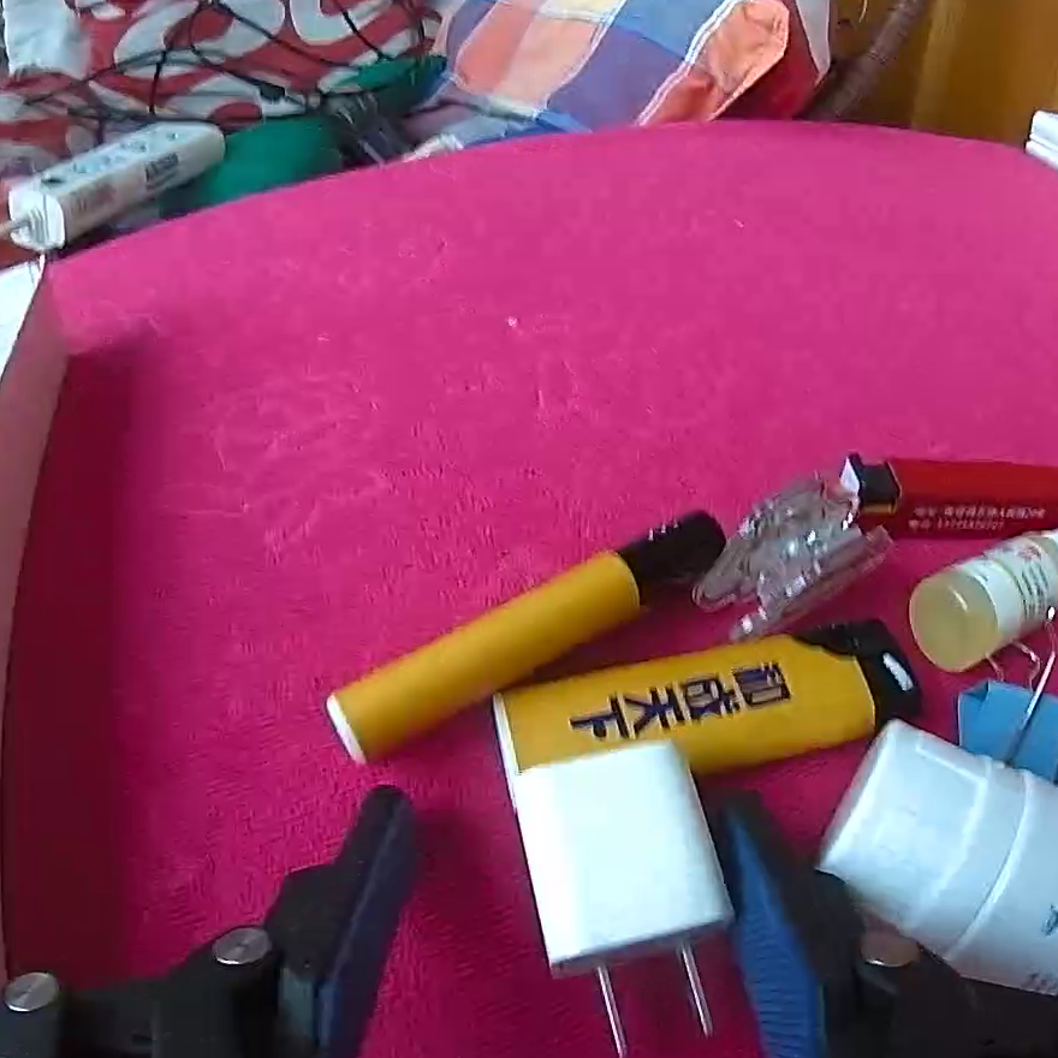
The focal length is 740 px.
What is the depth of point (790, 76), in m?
0.321
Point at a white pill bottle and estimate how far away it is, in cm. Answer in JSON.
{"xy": [1004, 868], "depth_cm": 8.6}
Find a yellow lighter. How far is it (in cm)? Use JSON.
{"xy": [691, 706], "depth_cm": 12.5}
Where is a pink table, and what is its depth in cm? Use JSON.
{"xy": [691, 327], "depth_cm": 21.3}
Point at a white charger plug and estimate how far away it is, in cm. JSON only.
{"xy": [625, 850], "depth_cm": 9.8}
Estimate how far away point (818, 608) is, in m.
0.153
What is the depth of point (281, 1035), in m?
0.068
